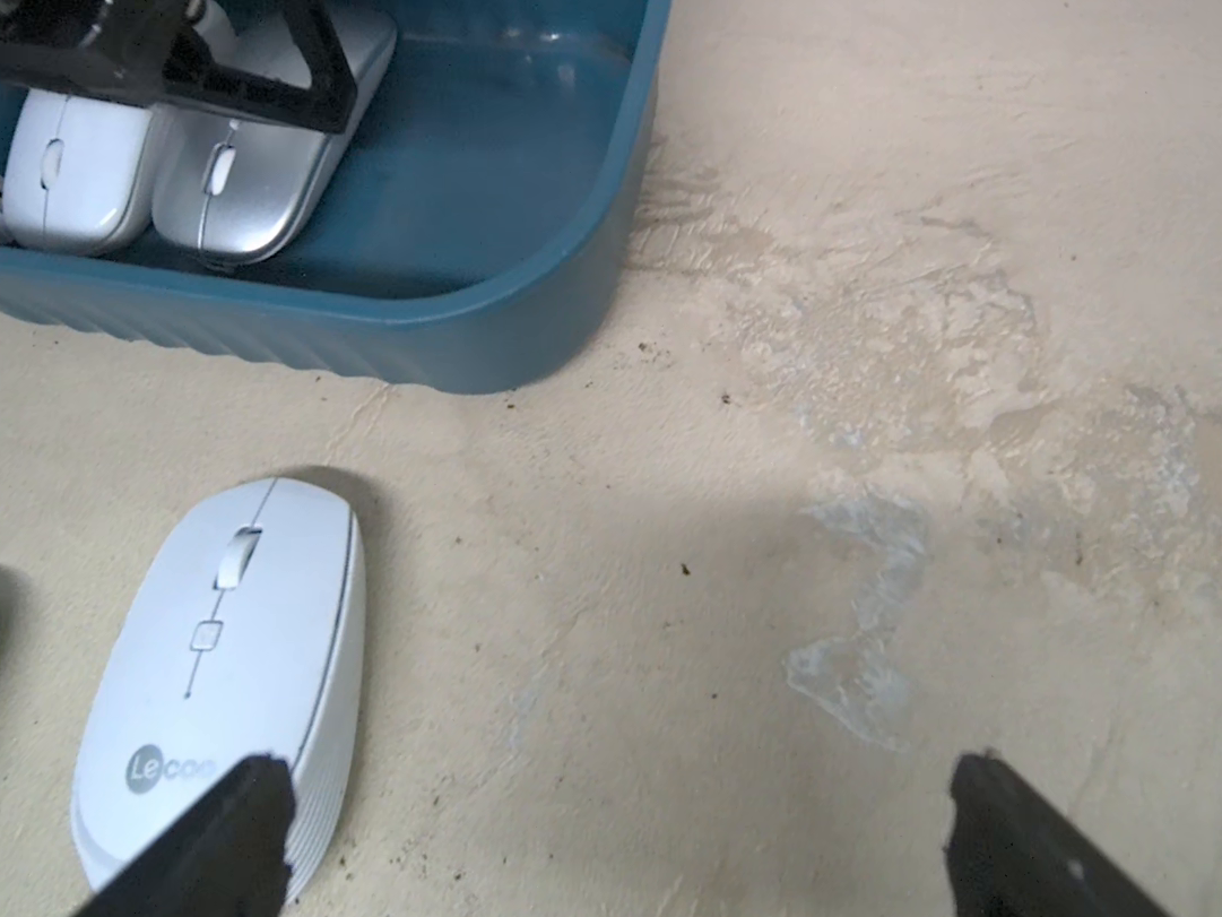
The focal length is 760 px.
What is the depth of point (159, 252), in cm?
26.6
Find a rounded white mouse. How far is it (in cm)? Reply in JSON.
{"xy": [93, 150], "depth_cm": 25.8}
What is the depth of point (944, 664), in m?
0.187
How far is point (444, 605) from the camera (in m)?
0.206
